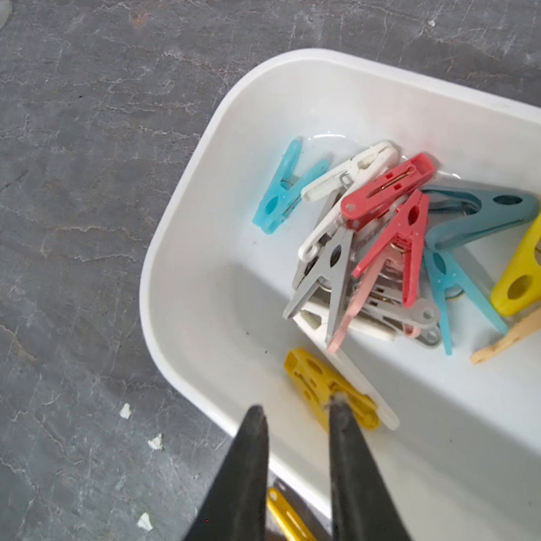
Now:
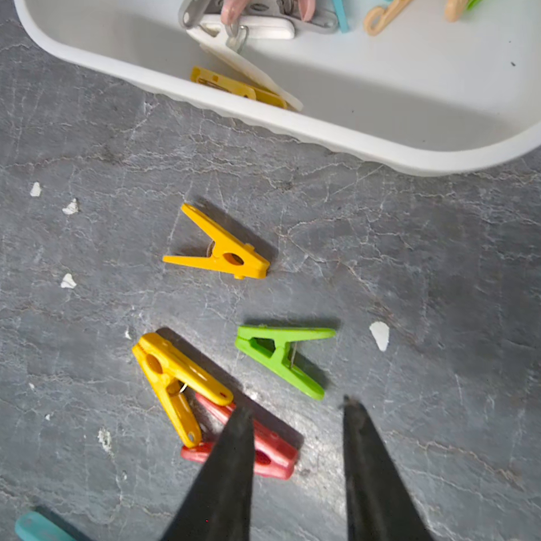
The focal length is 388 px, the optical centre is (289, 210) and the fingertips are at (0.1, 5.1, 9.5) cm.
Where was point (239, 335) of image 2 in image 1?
out of view
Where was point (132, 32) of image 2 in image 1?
[233, 287]
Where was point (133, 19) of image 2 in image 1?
[235, 269]
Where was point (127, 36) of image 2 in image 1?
[228, 293]
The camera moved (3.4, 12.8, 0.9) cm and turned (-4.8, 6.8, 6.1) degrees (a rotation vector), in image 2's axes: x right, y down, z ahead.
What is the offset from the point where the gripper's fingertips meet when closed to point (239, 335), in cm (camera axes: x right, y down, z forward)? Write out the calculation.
In image 1: out of view, so can't triangulate
Estimated depth ~ 19.2 cm
Right of the camera ~ -2.5 cm
Down from the camera ~ 5.8 cm
From the fingertips = (right, down, depth) - fingertips = (-2.5, 5.8, 19.2) - (0.1, 5.1, 9.5) = (-2.6, 0.7, 9.7) cm
Between the fingers? no
